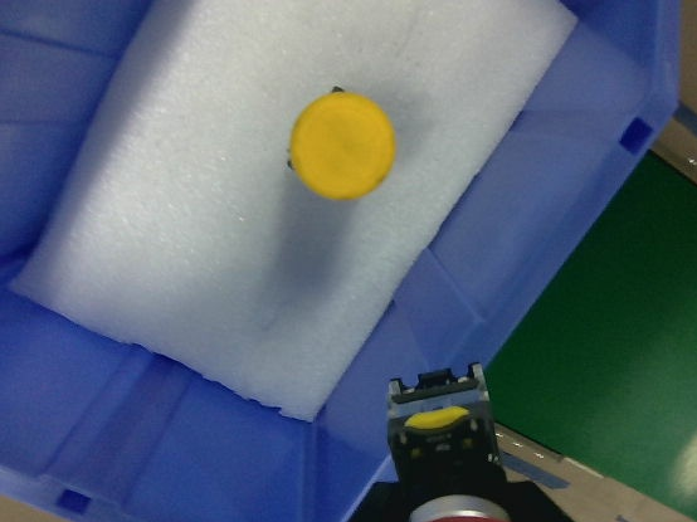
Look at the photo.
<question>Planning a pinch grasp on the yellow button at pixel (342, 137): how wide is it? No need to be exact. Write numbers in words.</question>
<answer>Four centimetres</answer>
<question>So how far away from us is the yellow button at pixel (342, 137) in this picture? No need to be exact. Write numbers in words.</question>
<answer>Twenty-one centimetres</answer>
